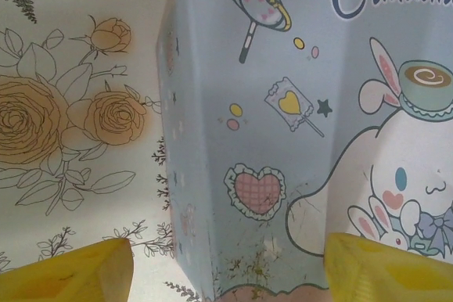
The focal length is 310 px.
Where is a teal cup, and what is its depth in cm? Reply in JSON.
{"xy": [431, 88], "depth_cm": 12.6}
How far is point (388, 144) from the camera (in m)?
0.120
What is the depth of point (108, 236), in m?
0.141
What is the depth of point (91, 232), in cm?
13.8
